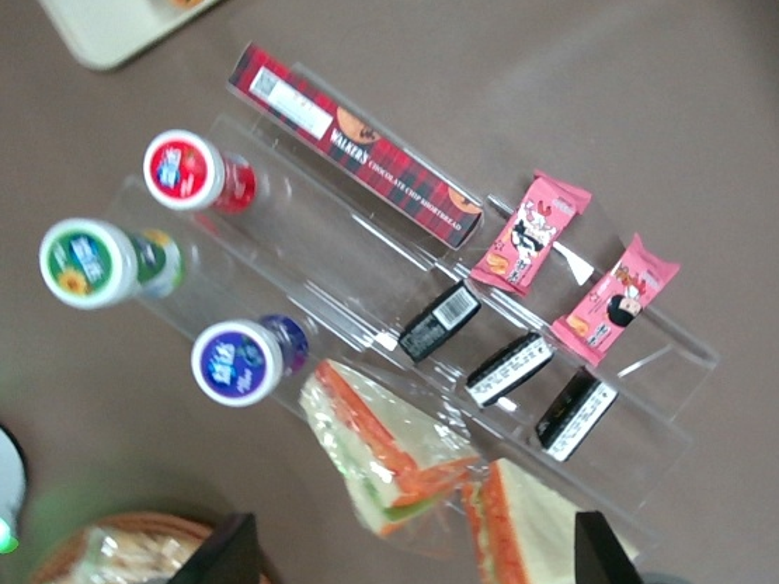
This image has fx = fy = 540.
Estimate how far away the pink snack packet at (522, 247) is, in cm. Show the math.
True span ≈ 11.3 cm
Opposite edges: (497, 287), (564, 183)
Span in the image = sqrt((564 - 497)^2 + (287 - 183)^2) = 124 px
Depth = focal length * true span / span in the image = 540 * 11.3 / 124 = 49.2 cm
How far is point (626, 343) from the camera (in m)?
0.572
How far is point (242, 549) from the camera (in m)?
0.128
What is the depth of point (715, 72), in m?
0.540
